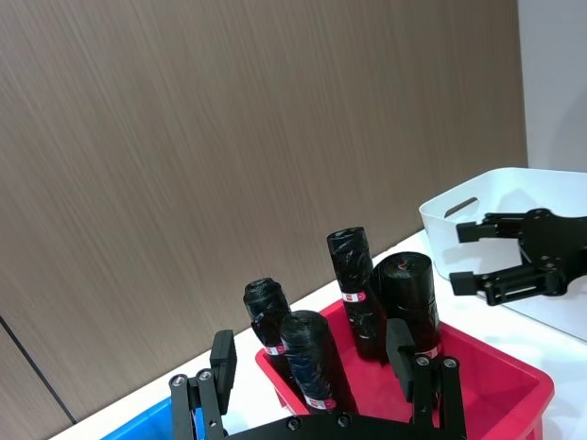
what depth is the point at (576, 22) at 0.663 m from the camera.
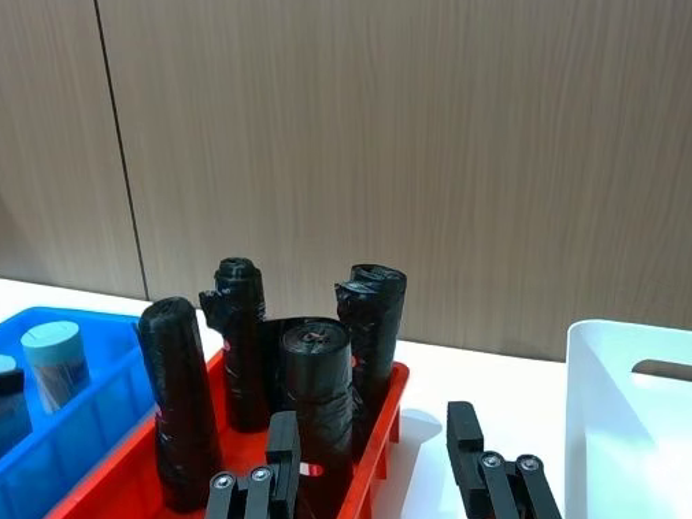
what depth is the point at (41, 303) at 0.777 m from the camera.
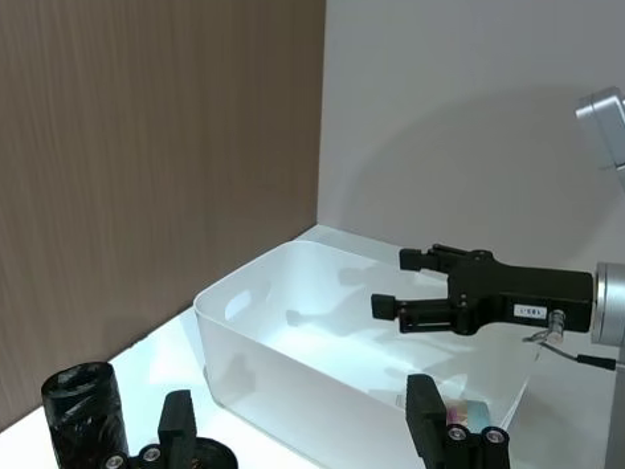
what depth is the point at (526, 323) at 0.387 m from the camera.
